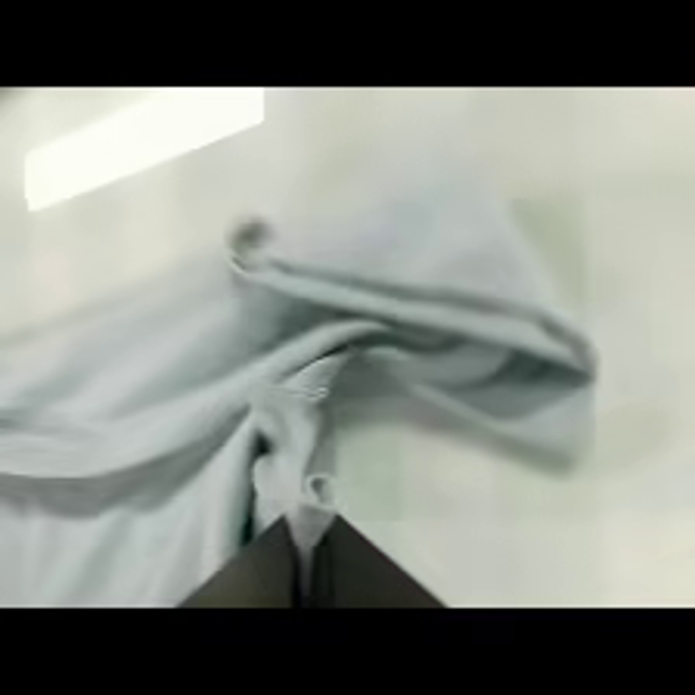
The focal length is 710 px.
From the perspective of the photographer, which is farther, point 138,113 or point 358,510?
point 138,113

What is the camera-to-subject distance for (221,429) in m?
0.323

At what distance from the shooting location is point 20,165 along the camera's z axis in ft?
1.358

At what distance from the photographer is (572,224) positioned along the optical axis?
0.825 feet

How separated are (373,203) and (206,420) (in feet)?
0.395

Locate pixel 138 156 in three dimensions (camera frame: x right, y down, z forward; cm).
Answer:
(-8.4, -11.9, 36.8)

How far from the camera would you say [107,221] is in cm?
37.7

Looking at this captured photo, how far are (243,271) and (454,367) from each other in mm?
108

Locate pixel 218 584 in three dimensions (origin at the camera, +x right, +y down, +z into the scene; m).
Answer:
(-0.016, 0.039, 0.142)

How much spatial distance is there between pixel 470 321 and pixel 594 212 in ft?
0.182

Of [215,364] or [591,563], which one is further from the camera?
[215,364]

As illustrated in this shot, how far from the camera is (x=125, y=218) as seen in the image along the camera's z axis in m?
0.370

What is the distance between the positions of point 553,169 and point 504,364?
7.3cm

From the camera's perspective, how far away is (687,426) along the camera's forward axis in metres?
0.231

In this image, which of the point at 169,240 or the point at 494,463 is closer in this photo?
the point at 494,463

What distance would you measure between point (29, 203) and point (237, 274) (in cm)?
16.2

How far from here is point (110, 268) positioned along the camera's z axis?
373 mm

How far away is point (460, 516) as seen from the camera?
0.271 meters

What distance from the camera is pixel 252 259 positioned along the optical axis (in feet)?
1.053

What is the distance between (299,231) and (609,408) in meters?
0.148

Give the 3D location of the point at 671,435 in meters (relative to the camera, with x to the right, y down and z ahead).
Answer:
(0.121, 0.016, 0.234)
